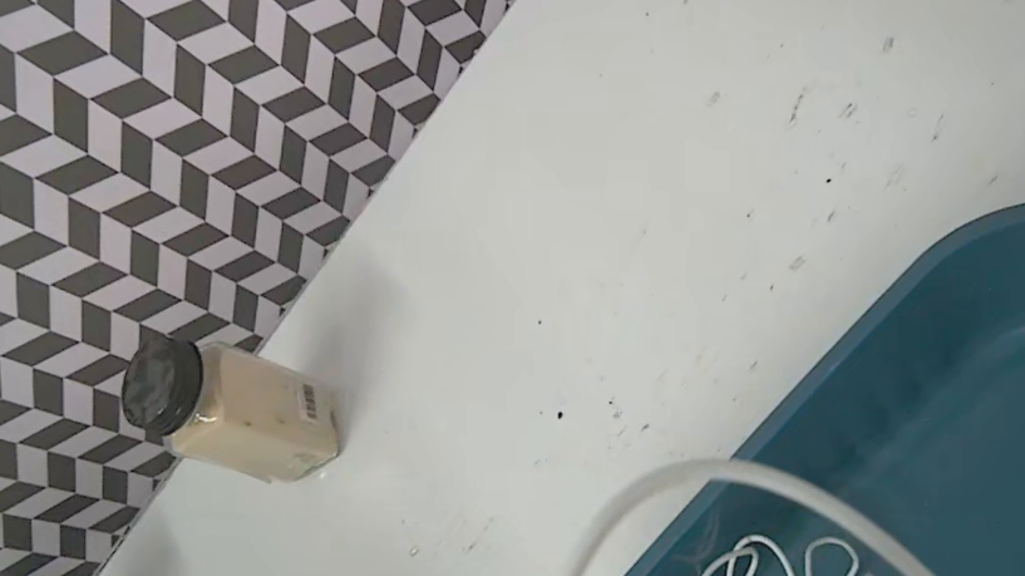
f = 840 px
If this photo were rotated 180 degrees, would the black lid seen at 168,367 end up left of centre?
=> No
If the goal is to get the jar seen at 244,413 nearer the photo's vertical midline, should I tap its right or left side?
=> Left
